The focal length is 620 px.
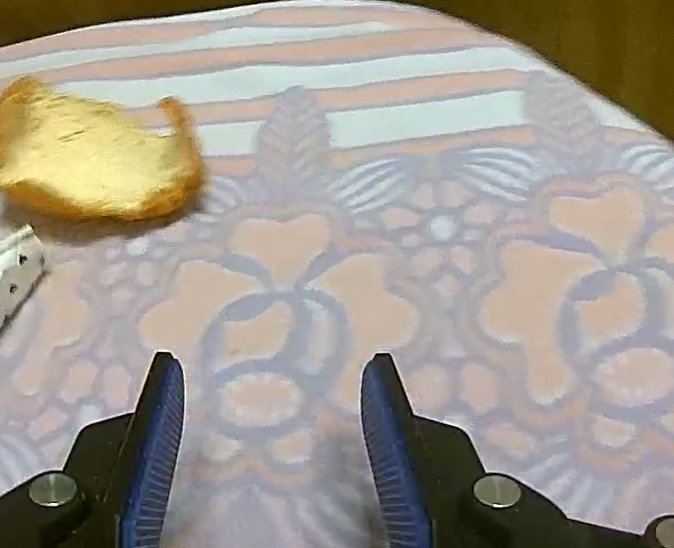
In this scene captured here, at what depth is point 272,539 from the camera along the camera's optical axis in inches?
5.44

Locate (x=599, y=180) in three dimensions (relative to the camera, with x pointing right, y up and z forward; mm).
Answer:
(87, 29, 189)

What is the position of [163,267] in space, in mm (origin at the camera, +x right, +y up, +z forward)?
(-56, 2, 196)

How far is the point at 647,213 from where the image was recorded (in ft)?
0.58

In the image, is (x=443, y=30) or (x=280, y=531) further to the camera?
(x=443, y=30)

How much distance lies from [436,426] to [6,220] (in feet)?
0.64

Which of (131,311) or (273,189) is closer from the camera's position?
(131,311)

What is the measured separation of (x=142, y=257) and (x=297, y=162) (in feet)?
0.21

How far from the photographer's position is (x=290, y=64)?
0.26 meters

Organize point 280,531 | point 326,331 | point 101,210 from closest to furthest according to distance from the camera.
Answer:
point 280,531 < point 326,331 < point 101,210

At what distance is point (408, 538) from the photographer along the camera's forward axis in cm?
8.0

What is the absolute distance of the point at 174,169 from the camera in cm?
20.4

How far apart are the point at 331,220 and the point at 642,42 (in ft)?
0.85

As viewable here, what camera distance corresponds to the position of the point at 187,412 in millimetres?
162

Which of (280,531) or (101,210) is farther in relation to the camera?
(101,210)

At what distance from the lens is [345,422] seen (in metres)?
0.15

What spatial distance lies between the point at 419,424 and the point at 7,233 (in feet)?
0.61

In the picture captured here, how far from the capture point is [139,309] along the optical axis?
0.611ft

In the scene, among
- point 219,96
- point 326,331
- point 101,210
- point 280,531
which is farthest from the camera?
point 219,96

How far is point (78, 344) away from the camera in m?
0.18

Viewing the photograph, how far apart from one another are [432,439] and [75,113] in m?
0.19

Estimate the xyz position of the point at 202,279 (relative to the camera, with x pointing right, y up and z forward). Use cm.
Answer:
(-4.2, -0.2, 19.0)

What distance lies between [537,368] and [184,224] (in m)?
0.12
